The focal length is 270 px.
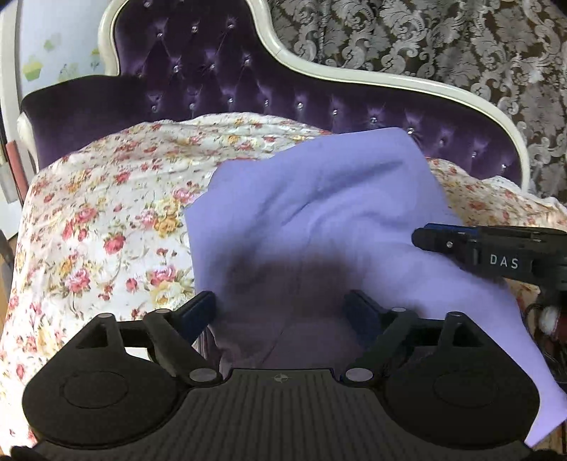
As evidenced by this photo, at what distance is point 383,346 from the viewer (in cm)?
7.2

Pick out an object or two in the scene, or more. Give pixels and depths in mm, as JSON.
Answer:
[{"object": "tufted purple headboard", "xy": [219, 81], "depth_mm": 618}, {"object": "floral bedspread", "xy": [106, 220], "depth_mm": 243}, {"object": "patterned grey curtain", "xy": [443, 39], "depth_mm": 437}]

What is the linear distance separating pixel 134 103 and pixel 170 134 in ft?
0.837

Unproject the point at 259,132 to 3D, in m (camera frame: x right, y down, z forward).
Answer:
(-0.044, -0.223, 0.535)

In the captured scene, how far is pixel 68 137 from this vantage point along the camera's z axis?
410 mm

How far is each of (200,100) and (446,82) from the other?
67.5cm

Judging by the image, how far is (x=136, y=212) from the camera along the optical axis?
25.4 cm

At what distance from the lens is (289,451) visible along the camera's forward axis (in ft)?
0.123

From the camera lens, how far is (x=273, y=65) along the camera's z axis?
60.2 cm

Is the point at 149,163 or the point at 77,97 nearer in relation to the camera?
the point at 149,163

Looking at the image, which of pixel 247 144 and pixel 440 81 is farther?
pixel 440 81

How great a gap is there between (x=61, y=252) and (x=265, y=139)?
39.2cm

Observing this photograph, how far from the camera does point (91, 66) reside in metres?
0.529

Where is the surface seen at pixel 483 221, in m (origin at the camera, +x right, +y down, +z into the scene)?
(0.336, -0.025, 0.339)

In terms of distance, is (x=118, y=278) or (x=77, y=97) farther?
(x=77, y=97)

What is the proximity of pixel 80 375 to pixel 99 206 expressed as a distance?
0.275 m

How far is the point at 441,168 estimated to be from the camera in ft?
1.677

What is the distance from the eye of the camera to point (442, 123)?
513mm
